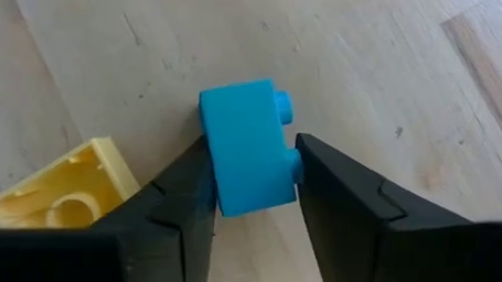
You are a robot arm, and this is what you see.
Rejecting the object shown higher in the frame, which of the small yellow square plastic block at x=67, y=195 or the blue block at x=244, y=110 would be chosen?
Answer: The small yellow square plastic block.
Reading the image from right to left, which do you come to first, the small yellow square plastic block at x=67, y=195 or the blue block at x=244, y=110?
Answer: The blue block.
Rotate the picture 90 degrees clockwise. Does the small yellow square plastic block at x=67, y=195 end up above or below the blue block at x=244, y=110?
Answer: Above.
